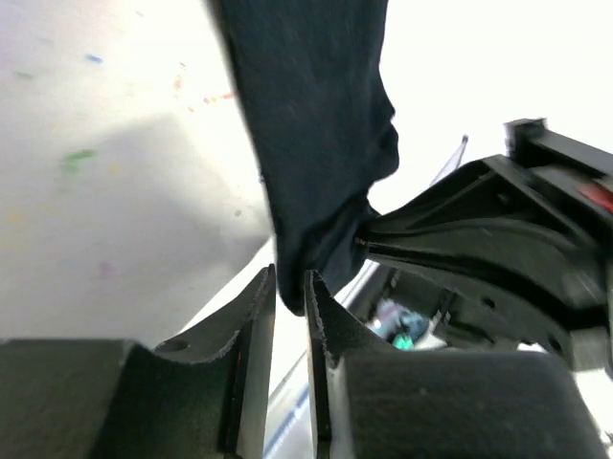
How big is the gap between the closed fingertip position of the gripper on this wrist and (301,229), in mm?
28

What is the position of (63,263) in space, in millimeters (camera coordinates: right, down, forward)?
(-55, 7, 84)

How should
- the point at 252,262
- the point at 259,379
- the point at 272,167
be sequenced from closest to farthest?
the point at 259,379
the point at 272,167
the point at 252,262

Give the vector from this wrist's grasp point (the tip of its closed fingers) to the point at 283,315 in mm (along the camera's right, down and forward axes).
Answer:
(-7, 30, 66)

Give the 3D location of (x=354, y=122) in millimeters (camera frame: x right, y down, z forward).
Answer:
(23, -50, 172)

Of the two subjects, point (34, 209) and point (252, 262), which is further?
point (252, 262)

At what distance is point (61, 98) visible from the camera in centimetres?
7.0

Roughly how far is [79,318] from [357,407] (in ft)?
0.293

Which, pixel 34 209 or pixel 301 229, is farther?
pixel 301 229

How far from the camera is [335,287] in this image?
0.667 ft

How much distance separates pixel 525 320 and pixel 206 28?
149mm

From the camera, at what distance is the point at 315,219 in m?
0.176

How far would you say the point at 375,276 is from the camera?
0.377 m

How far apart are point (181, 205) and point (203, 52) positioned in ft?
0.137

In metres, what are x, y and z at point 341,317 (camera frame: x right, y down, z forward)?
(0.009, 0.021, 0.093)

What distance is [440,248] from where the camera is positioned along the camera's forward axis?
0.172 m

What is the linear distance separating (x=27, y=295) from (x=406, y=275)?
1.218 ft

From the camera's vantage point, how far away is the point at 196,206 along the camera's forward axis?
0.115 meters

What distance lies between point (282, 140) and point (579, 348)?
0.124 metres

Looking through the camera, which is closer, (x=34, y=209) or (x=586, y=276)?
(x=34, y=209)

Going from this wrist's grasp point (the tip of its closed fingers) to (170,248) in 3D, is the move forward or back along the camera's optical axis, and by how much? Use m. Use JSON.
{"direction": "back", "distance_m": 0.037}

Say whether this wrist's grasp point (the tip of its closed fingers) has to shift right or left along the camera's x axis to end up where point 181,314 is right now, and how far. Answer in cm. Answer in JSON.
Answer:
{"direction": "left", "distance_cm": 3.7}

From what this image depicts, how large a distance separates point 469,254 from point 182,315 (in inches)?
4.69

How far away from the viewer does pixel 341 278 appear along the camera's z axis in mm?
206

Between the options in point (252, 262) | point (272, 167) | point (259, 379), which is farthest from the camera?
point (252, 262)

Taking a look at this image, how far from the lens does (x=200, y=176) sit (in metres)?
0.111

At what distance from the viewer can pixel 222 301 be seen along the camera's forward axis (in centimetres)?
15.1
